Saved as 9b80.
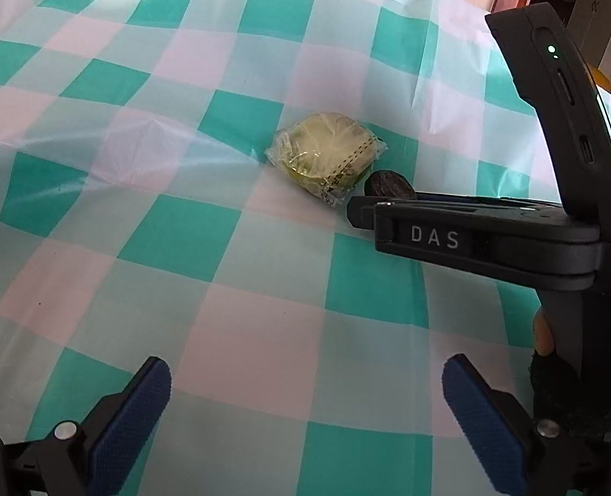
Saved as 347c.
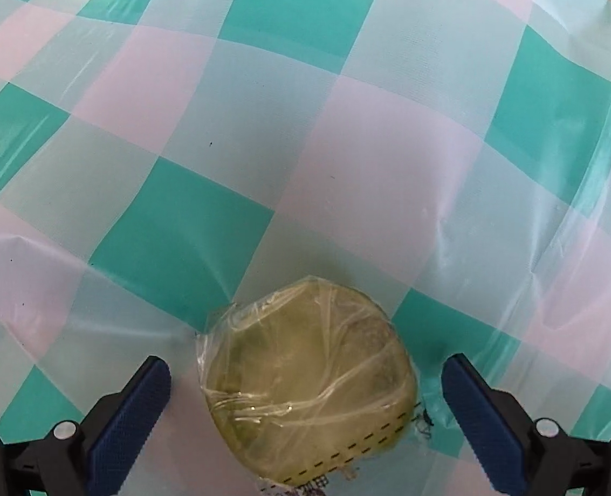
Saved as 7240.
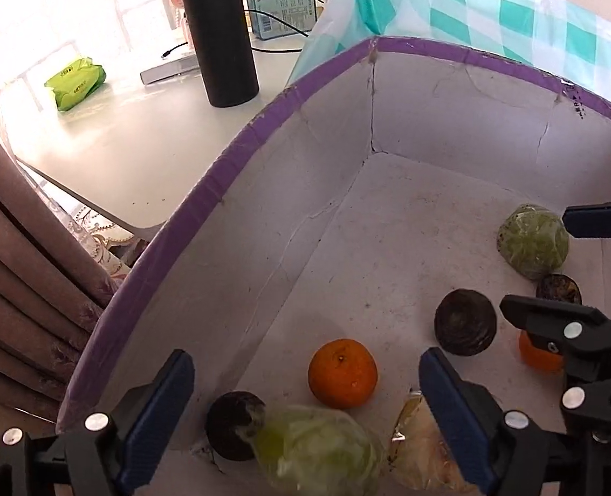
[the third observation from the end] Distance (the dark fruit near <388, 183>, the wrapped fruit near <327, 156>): 1.7 in
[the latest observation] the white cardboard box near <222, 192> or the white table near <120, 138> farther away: the white table
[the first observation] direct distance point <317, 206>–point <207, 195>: 2.8 in
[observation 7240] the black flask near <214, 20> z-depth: 11.3 in
